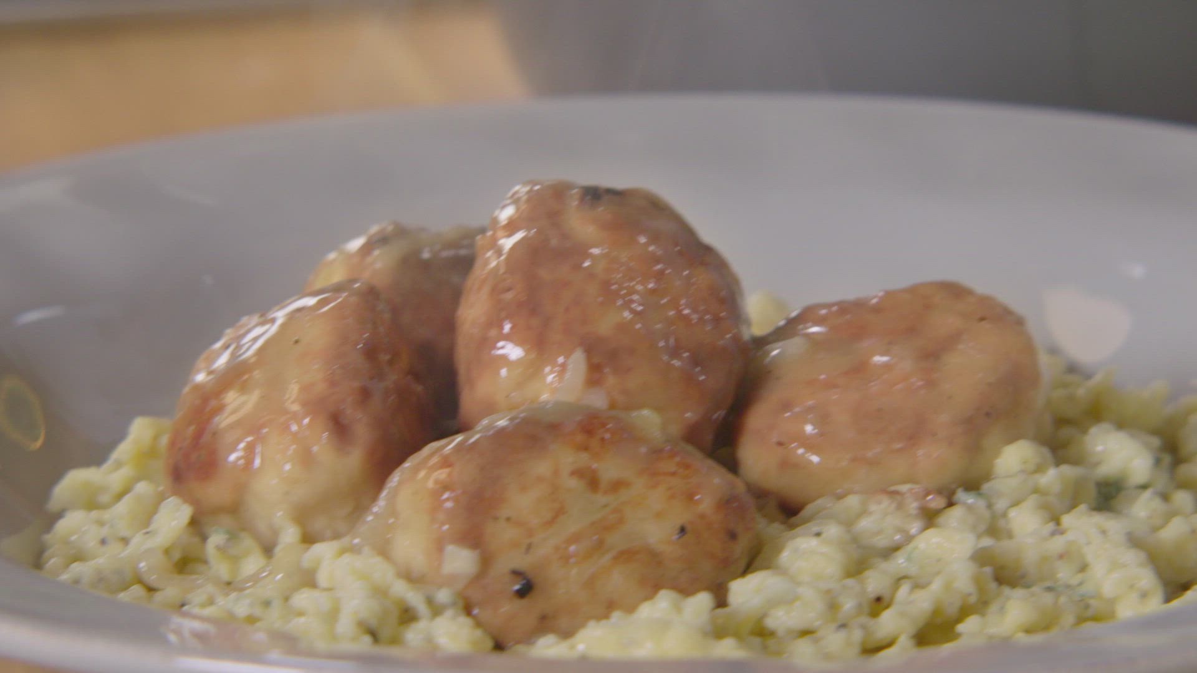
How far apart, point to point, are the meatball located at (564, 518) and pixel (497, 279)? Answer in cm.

about 4.7 centimeters

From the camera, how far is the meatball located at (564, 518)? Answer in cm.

about 26.0 centimeters

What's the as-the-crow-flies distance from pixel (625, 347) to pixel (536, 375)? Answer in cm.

about 1.4 centimeters

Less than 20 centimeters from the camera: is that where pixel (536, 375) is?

no

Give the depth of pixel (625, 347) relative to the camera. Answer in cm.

about 28.2 centimeters

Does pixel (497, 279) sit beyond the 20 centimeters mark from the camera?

yes

